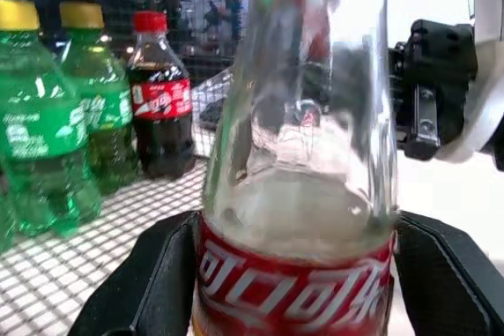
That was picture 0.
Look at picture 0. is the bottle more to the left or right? Left
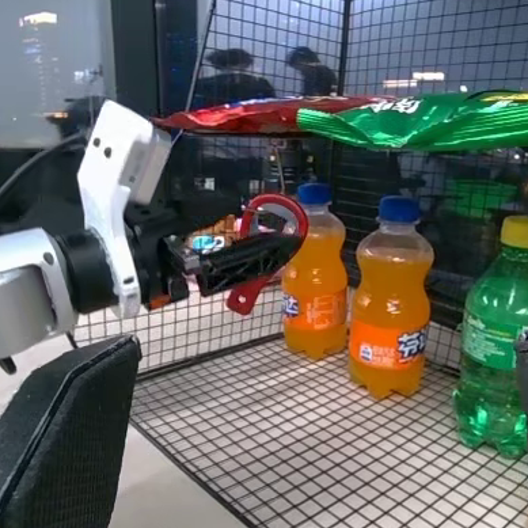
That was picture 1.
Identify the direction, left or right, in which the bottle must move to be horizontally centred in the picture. Left
